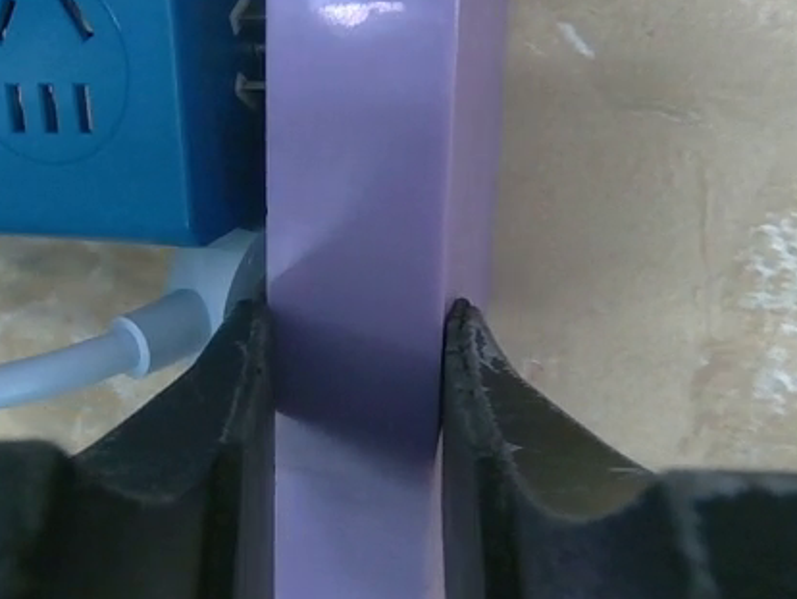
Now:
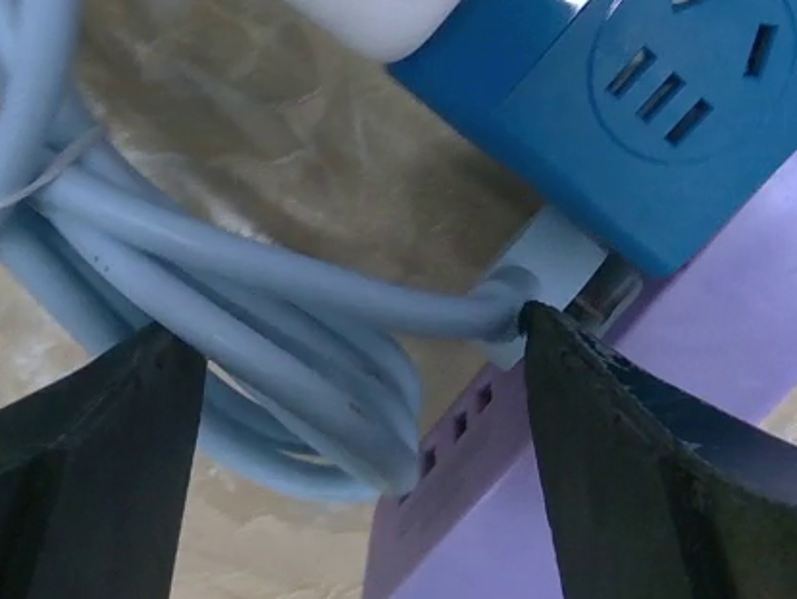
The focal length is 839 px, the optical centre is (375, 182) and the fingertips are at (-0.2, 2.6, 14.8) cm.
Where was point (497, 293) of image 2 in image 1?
[120, 329]
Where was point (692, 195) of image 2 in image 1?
[134, 161]
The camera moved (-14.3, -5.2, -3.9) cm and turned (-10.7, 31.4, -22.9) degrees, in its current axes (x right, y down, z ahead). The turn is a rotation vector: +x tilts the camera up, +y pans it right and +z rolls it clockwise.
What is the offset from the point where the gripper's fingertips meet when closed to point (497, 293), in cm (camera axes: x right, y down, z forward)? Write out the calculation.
In image 1: (120, 329)
Lens distortion: small
Without the rotation = (120, 329) rotated by (10.7, -31.4, 22.9) degrees = (-575, -80)
Shift in x = -575 - 497 = -1072 px
Pixels from centre = -575 - 375 = -950 px
Depth = (focal length · move right - pixels from centre · move ahead) / shift = (839 · (-14.3) - (-950) · (-3.9)) / (-1072) = (-11997.7 - 3705) / (-1072) = -15702.7 / (-1072) = 14.6 cm
Right of the camera = (x - centre x) · depth / focal length = (497 - 375) · 14.6 / 839 = 2.1 cm
Down from the camera = (y - centre y) · depth / focal length = (293 - 182) · 14.6 / 839 = 1.9 cm
From the fingertips = (right, down, depth) - fingertips = (2.1, 1.9, 14.6) - (-0.2, 2.6, 14.8) = (2.3, -0.7, -0.2) cm
Between the fingers? maybe
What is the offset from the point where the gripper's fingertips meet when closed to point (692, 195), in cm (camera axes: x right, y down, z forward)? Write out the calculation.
In image 1: (134, 161)
Lens distortion: small
Without the rotation = (134, 161) rotated by (10.7, -31.4, 22.9) degrees = (-463, -299)
Shift in x = -463 - 692 = -1155 px
Pixels from centre = -463 - 375 = -838 px
Depth = (focal length · move right - pixels from centre · move ahead) / shift = (839 · (-14.3) - (-838) · (-3.9)) / (-1155) = (-11997.7 - 3268.2) / (-1155) = -15265.9 / (-1155) = 13.2 cm
Right of the camera = (x - centre x) · depth / focal length = (692 - 375) · 13.2 / 839 = 5.0 cm
Down from the camera = (y - centre y) · depth / focal length = (195 - 182) · 13.2 / 839 = 0.2 cm
From the fingertips = (right, down, depth) - fingertips = (5.0, 0.2, 13.2) - (-0.2, 2.6, 14.8) = (5.2, -2.4, -1.6) cm
Between the fingers? no
